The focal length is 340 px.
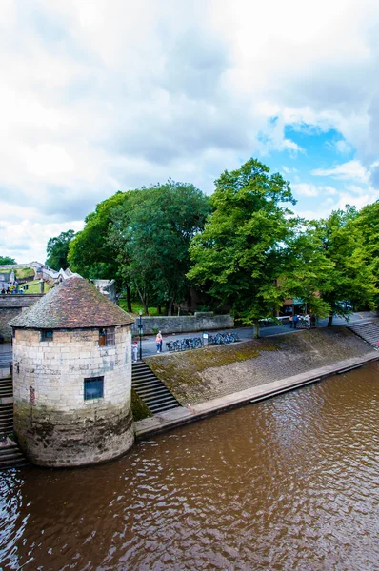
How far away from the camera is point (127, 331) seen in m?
13.9

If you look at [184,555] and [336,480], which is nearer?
[184,555]

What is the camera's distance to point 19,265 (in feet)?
183

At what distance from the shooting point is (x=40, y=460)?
12172 millimetres

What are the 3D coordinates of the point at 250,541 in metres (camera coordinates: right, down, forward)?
(1.66, 6.92, 9.22)

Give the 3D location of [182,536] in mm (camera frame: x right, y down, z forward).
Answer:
(-196, 6884, 9352)

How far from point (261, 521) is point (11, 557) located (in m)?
6.71

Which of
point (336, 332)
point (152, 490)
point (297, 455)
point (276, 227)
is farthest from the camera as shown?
point (336, 332)

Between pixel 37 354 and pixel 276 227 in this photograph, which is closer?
pixel 37 354

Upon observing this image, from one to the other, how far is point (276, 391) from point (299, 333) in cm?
1107

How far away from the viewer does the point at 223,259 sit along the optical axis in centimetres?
2575

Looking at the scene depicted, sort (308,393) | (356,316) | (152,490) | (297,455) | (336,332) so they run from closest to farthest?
(152,490) < (297,455) < (308,393) < (336,332) < (356,316)

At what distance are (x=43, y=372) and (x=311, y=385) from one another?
680 inches

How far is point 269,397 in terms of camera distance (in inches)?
790

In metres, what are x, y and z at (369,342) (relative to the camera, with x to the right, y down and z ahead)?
(18.25, 5.76, 34.66)

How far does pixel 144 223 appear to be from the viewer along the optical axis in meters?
28.9

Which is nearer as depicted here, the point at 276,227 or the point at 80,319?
the point at 80,319

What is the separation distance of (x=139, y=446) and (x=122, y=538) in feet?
15.5

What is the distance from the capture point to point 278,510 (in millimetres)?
10453

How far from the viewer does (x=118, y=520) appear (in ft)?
32.6

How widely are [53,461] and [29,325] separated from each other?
488 centimetres

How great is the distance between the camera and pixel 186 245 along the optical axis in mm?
30125

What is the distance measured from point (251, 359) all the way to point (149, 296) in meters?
18.0
